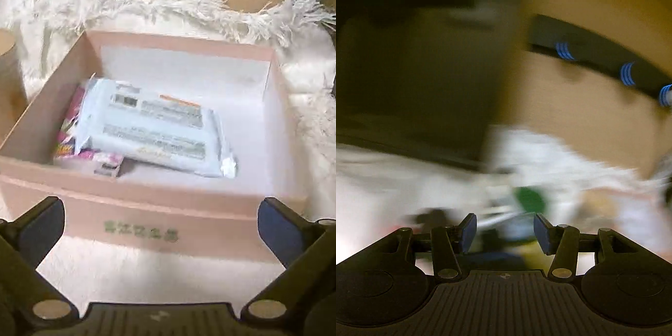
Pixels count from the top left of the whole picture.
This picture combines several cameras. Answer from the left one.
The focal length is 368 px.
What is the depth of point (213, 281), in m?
0.226
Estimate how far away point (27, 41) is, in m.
0.387
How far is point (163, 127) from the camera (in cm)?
30.6
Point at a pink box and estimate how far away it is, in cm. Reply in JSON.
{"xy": [155, 220], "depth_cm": 22.3}
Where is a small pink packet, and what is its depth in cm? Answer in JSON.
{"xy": [70, 140], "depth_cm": 28.9}
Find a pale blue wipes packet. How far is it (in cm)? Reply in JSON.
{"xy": [155, 122], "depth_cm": 30.9}
